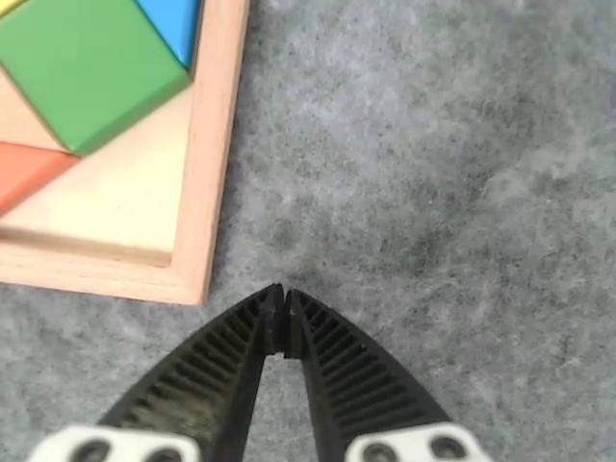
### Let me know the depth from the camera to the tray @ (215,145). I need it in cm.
11.5 centimeters.

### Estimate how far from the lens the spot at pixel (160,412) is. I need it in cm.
8.1 centimeters.

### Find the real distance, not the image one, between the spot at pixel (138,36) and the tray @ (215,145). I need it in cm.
3.2 centimeters.

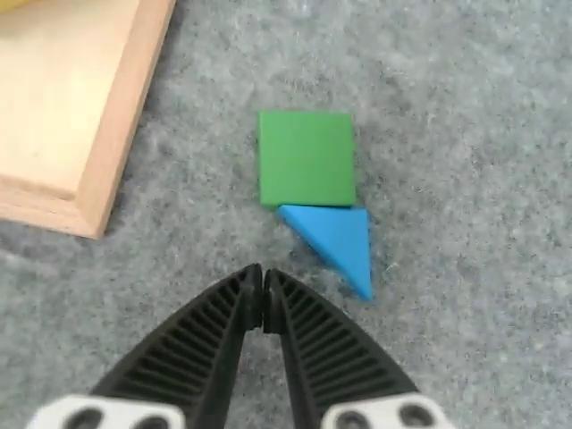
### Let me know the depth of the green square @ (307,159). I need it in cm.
15.0 centimeters.

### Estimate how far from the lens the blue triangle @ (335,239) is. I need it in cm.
14.9 centimeters.

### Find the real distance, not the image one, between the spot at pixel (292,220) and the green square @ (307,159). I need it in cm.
2.4 centimeters.

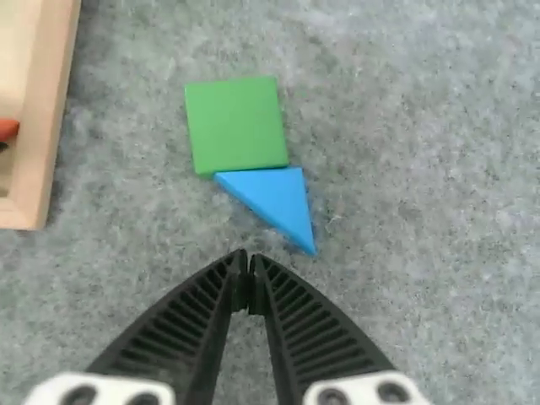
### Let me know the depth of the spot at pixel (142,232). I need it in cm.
14.0 centimeters.

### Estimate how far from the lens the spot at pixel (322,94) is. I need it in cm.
17.0 centimeters.

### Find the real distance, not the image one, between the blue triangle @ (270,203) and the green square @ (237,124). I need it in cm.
3.3 centimeters.

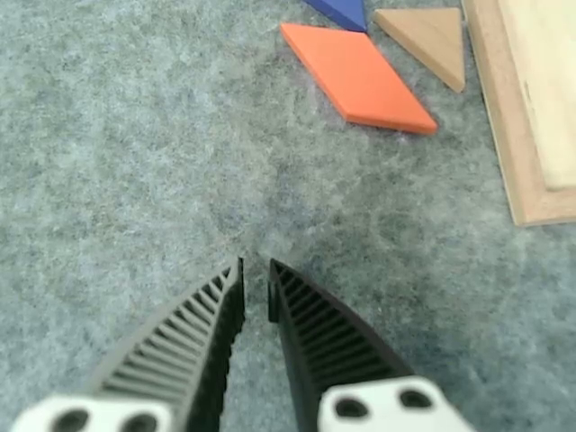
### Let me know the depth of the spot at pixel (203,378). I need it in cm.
8.1 centimeters.

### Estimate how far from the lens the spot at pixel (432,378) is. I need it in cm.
13.4 centimeters.

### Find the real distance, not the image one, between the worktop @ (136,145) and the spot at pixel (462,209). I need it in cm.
12.6 centimeters.

